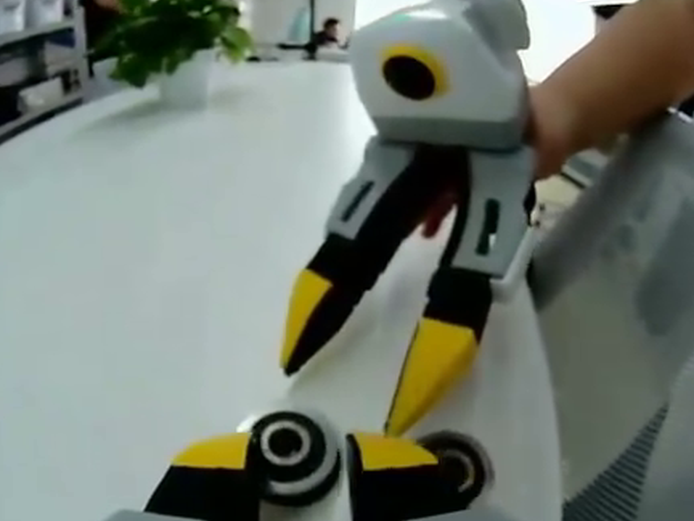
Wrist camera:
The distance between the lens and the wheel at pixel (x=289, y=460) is 11.0 centimeters.
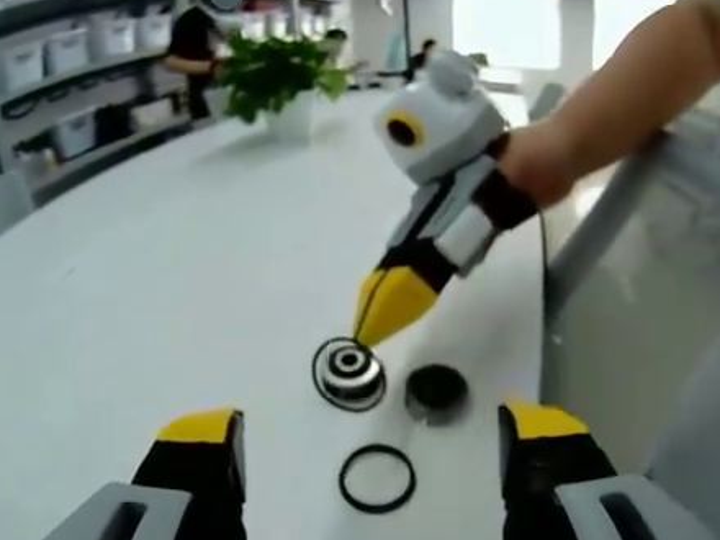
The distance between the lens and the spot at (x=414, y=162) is 22.6 centimeters.
